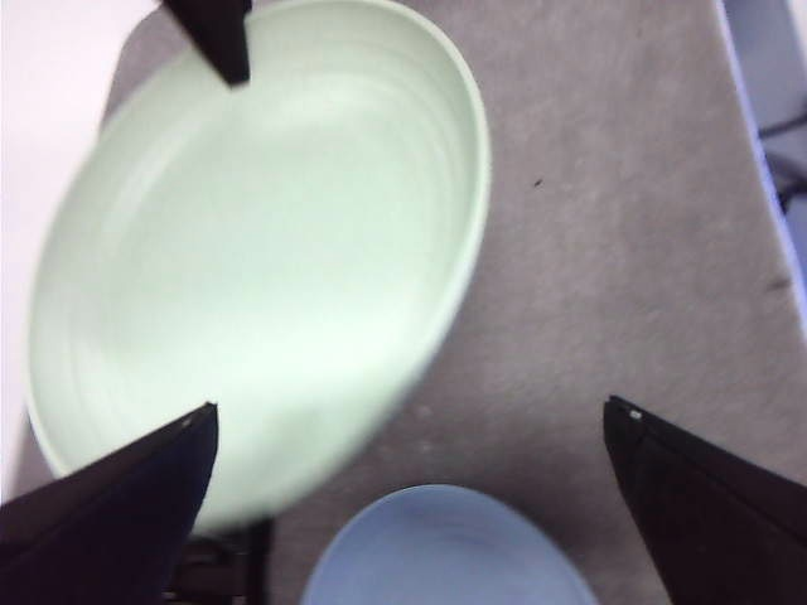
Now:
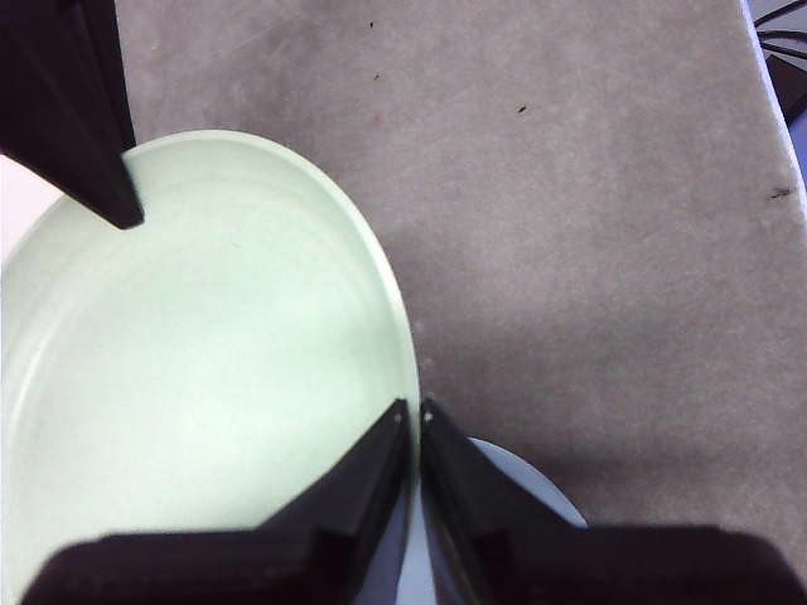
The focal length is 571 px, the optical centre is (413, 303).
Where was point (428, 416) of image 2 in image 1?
on the gripper
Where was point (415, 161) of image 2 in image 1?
hidden
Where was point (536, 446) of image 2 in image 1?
[530, 506]
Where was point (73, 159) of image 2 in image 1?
moved
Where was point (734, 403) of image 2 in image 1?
hidden
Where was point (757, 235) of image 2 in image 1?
[756, 319]
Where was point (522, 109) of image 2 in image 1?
[538, 183]
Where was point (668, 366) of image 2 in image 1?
hidden
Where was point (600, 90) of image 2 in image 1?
[614, 175]
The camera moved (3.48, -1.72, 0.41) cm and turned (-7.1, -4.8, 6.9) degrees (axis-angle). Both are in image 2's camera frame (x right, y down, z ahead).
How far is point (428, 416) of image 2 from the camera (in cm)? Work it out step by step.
Match in image 1: it moves with the camera, so can't triangulate
Depth by eye ≈ 11.8 cm
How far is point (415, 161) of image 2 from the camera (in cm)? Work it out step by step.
Match in image 1: hidden, so can't triangulate
Depth by eye ≈ 41.7 cm
